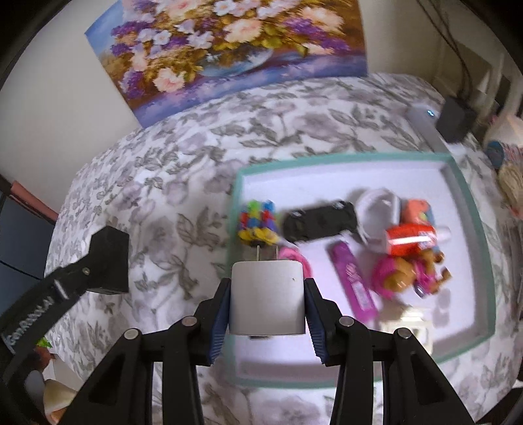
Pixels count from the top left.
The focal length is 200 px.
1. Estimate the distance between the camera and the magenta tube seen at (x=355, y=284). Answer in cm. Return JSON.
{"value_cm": 16.5}
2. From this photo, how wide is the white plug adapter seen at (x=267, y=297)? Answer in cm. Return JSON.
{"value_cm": 3.9}
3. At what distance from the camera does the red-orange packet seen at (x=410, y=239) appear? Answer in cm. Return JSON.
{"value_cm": 13.7}
